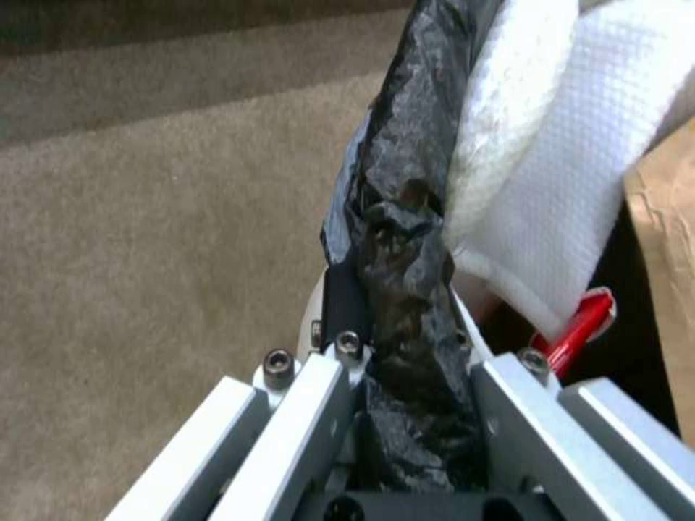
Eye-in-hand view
Query: From the camera, how far is the spot at <432, 219>?
Result: approximately 106 mm
Query: From the camera, how far is the spot at <444, 170>?
Result: approximately 113 mm
Query: Which is further off, the spot at <345, 113> or the spot at <166, 155>?
Result: the spot at <345, 113>
